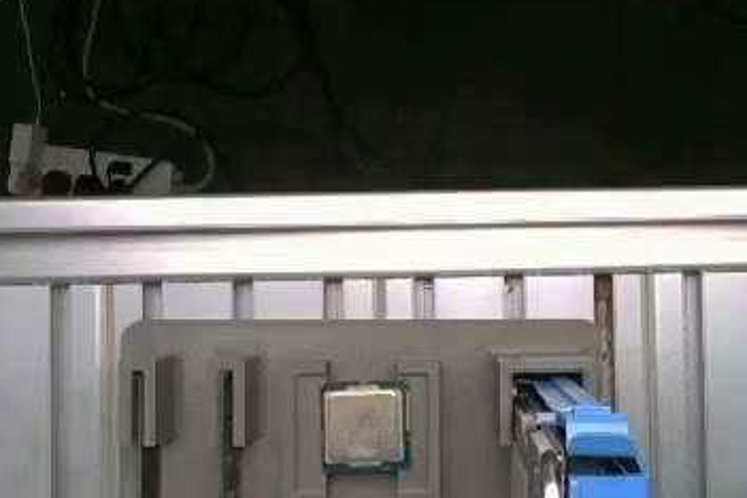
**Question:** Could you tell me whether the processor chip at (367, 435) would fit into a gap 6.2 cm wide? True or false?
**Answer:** True.

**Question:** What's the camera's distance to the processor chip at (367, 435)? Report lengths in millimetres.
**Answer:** Roughly 349 mm from the viewpoint.

